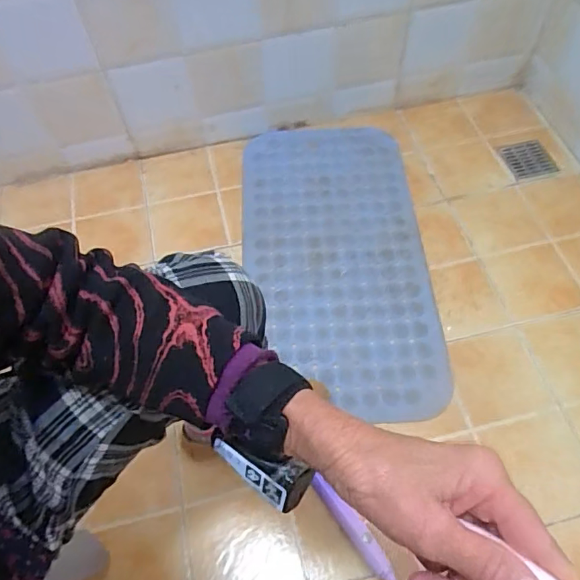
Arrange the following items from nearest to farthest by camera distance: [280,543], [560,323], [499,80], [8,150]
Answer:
1. [280,543]
2. [560,323]
3. [8,150]
4. [499,80]

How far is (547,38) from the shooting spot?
1031 millimetres

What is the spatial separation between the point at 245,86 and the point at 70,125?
13.72 inches

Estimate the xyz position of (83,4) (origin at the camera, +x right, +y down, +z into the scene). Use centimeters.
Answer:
(-32.7, -45.1, 79.6)

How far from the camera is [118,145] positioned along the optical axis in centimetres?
104.3

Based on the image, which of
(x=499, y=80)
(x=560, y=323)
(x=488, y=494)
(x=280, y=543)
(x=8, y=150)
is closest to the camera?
(x=488, y=494)

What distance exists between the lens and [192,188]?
3.478 feet

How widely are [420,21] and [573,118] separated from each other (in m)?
0.369

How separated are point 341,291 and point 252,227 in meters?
0.231

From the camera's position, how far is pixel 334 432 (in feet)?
0.903

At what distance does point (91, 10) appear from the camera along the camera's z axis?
0.804m

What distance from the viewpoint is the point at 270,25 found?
36.30 inches

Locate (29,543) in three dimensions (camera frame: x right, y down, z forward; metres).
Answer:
(-0.198, 0.193, 0.383)

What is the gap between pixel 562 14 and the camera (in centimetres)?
98.2

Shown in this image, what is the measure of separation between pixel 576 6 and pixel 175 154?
83.5 centimetres

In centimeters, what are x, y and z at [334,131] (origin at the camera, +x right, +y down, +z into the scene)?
(9.9, -35.2, 112.0)

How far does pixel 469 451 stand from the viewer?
25.7cm

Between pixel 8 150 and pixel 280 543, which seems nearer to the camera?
pixel 280 543

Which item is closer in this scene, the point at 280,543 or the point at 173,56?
the point at 280,543

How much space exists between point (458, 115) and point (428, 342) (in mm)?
568

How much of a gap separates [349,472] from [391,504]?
26 millimetres

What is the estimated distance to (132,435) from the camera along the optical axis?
16.05 inches

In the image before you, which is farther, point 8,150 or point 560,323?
point 8,150
